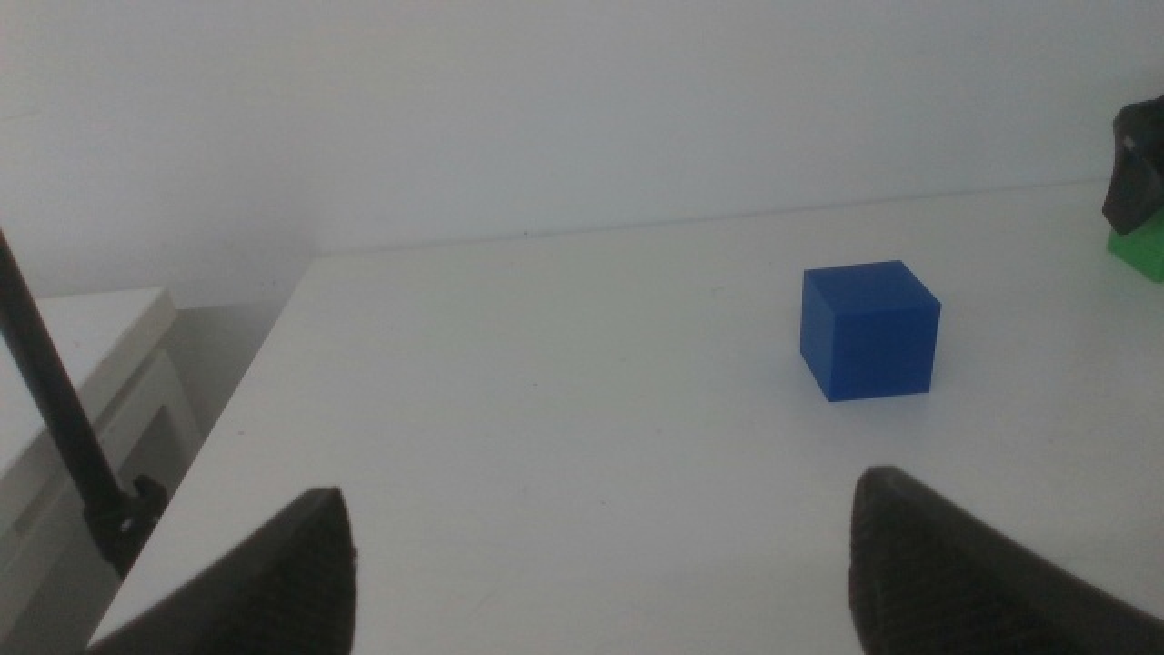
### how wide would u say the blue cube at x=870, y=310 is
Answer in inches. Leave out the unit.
2.6

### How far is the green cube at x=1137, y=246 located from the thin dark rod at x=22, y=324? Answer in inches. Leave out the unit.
23.8

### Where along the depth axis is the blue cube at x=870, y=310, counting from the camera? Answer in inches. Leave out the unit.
14.8

